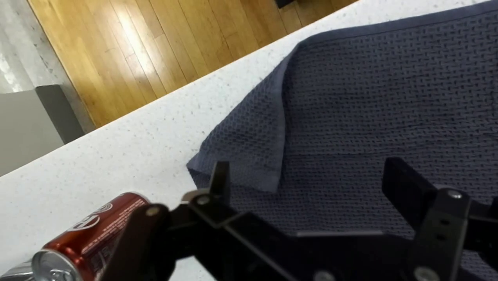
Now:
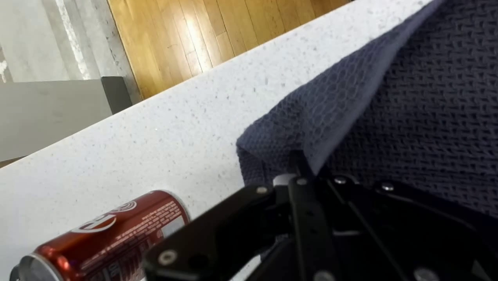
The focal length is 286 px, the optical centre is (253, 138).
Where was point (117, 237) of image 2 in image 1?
[103, 229]
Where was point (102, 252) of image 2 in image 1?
[95, 240]
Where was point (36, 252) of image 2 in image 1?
[45, 247]
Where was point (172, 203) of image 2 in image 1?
[140, 200]
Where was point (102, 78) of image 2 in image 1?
[37, 88]
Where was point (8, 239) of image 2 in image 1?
out of view
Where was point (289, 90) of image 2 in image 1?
[215, 113]
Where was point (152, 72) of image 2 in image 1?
[91, 77]
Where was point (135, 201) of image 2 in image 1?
[111, 203]
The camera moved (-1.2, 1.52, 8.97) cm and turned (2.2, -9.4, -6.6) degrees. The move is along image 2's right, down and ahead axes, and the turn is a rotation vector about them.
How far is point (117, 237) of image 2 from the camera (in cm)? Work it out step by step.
In image 1: (103, 229)
Lens distortion: small
Corrected for the turn = (103, 229) rotated by (-2.2, 9.4, 6.6) degrees = (148, 220)
Parallax in x = 148 − 117 = 31 px
Pixels from centre = 148 − 253 = -105 px
Depth = (focal length × move right − pixels from centre × move ahead) / parallax = (286 × (-1.2) − (-105) × 8.97) / 31 = (-343.2 − (-941.85)) / 31 = 598.65 / 31 = 19.3 cm
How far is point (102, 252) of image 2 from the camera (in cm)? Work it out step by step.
In image 1: (95, 240)
Lens distortion: small
Corrected for the turn = (95, 240) rotated by (-2.2, 9.4, 6.6) degrees = (140, 229)
Parallax in x = 140 − 102 = 38 px
Pixels from centre = 140 − 253 = -113 px
Depth = (focal length × move right − pixels from centre × move ahead) / parallax = (286 × (-1.2) − (-113) × 8.97) / 38 = (-343.2 − (-1013.61)) / 38 = 670.41 / 38 = 17.6 cm
